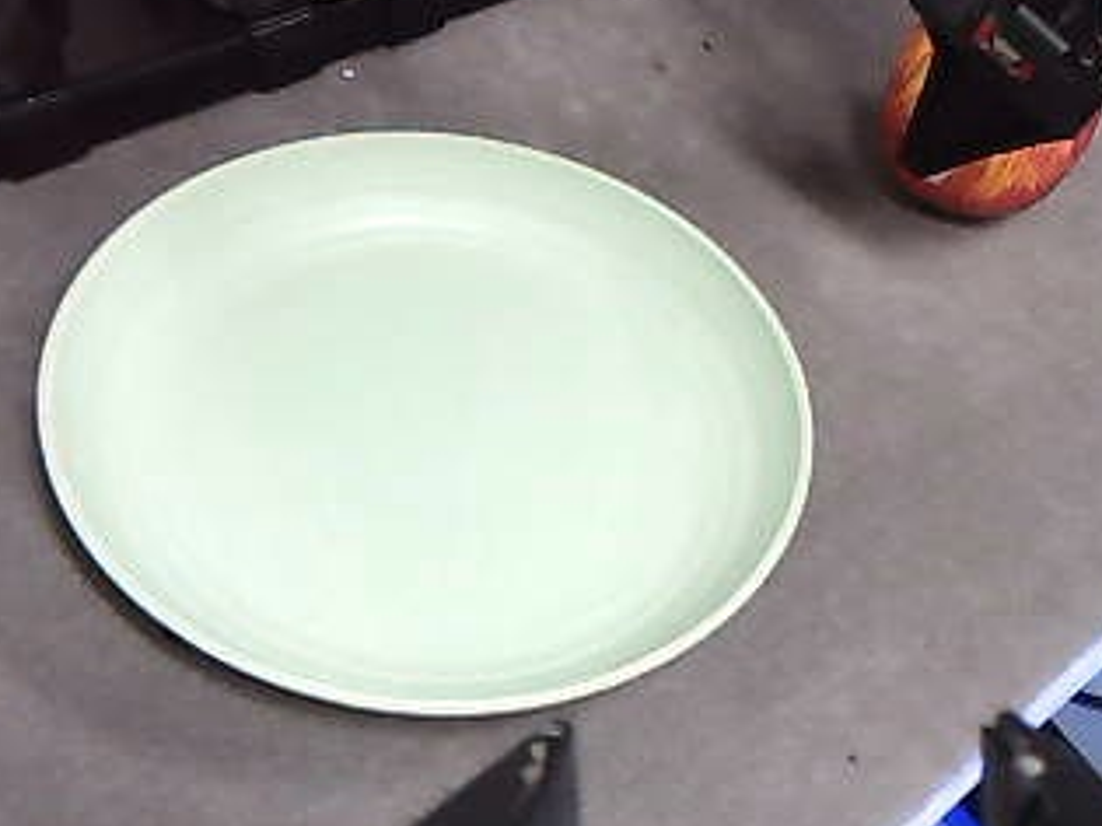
Input: In the frame, is the apple to the right or to the left of the green plate at (418, 414)?
Output: Right
Input: Does the green plate at (418, 414) have a width below 40cm?
Output: Yes
Input: quick one: in the image, would the apple go down or up to get to the green plate at (418, 414)?
Output: Down
